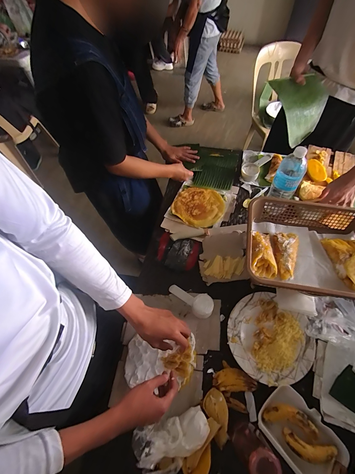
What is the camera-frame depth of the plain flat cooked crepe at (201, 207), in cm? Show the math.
Edges: (170, 207), (225, 207)
Physical size across the line of sight ≈ 20.4 cm
Size in pixels = 225 - 170 = 55 px
Focal length ≈ 220 px
Distance = focal length × physical size / size in pixels = 220 × 20.4 / 55 = 81.6 cm
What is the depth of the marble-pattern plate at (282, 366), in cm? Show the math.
Edges: (269, 292), (269, 386)
Physical size across the line of sight ≈ 25.2 cm
Size in pixels = 386 - 292 = 94 px
Distance = focal length × physical size / size in pixels = 220 × 25.2 / 94 = 59.0 cm
